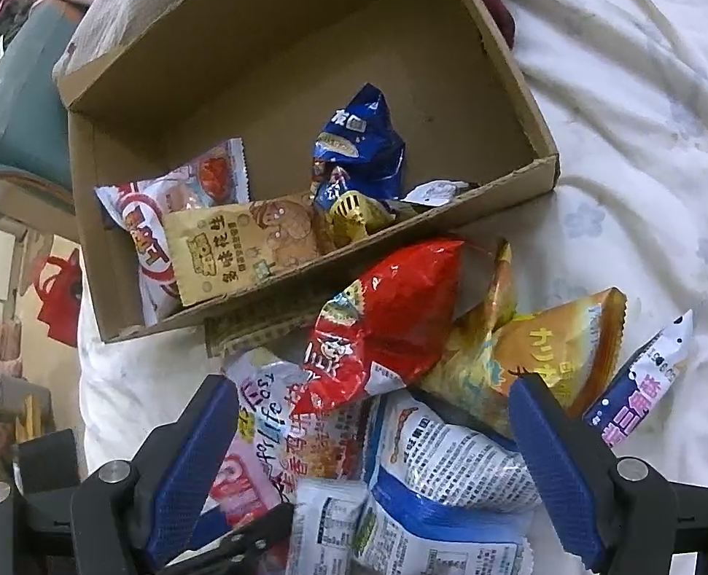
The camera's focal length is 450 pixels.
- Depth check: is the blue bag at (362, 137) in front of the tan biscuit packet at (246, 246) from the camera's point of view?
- Yes.
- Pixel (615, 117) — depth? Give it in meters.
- Around 0.203m.
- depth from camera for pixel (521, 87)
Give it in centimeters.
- Around 14.7cm.
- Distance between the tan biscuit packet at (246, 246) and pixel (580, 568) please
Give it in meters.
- Around 0.261m.
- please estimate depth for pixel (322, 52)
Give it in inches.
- Around 11.4in.
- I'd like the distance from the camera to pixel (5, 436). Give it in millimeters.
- Around 1293mm.
